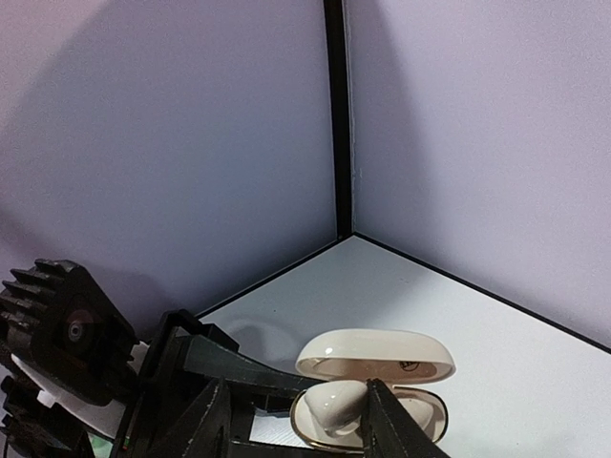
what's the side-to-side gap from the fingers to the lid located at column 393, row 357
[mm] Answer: About 29 mm right, I think.
